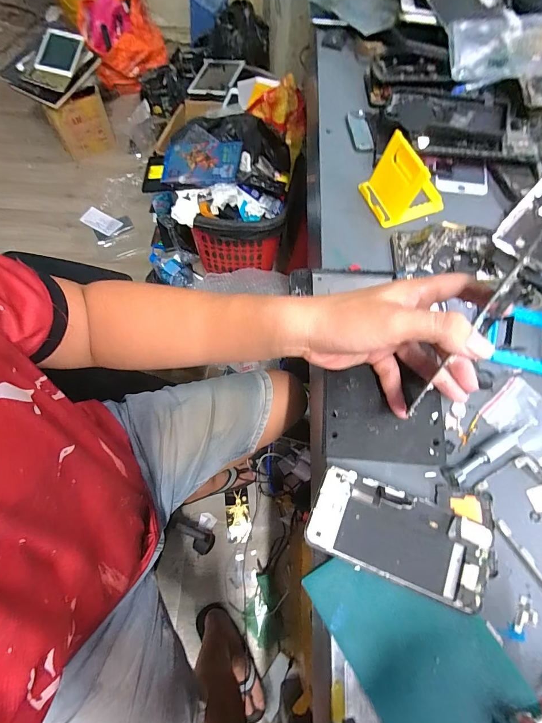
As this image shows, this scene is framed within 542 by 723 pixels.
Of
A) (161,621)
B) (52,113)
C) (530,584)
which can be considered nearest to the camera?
(530,584)

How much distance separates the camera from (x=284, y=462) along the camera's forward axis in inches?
29.91

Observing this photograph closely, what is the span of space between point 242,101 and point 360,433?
121.9cm

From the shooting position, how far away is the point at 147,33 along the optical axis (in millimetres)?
1589

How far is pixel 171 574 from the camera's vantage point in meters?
0.847

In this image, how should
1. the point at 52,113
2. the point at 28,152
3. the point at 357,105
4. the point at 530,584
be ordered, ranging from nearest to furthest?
the point at 530,584, the point at 357,105, the point at 52,113, the point at 28,152

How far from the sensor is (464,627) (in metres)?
0.241

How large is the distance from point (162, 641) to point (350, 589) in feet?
1.192

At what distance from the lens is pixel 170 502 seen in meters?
0.542

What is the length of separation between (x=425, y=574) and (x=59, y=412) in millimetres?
337

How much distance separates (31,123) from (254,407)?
1854mm

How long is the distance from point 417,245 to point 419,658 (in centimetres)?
40.4

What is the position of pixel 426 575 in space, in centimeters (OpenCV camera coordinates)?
(12.5, 17.5, 25.6)

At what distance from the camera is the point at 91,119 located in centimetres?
144.0

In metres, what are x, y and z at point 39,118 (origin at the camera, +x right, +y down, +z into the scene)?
(-1.039, -1.046, 1.595)

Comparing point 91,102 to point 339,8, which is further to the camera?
point 91,102

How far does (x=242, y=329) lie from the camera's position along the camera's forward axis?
30.0 cm

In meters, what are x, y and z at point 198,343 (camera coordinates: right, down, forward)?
(-0.069, -0.012, 0.315)

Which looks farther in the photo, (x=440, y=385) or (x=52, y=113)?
(x=52, y=113)

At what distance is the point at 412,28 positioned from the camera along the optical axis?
20.95 inches

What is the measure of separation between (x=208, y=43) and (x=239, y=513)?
1.877 m

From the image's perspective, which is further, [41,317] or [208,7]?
[208,7]

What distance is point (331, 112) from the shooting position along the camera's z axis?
521mm
